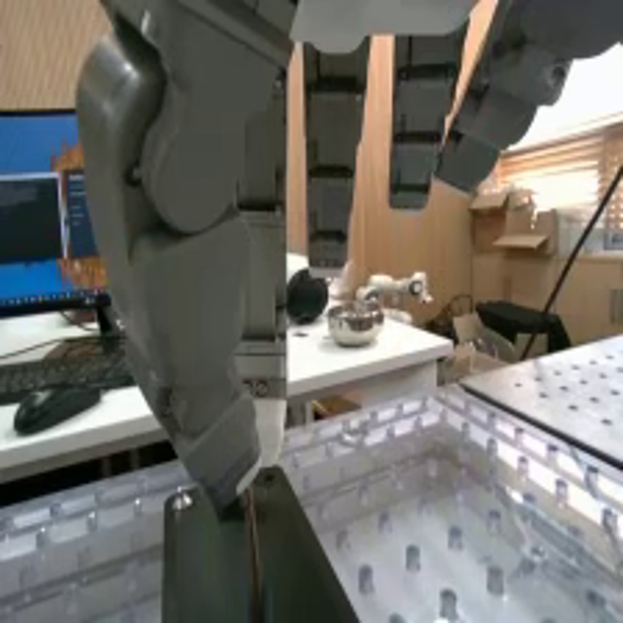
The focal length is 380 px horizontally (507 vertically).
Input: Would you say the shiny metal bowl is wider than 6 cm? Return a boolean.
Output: True
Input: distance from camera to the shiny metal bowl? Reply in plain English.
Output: Its depth is about 72.8 cm.
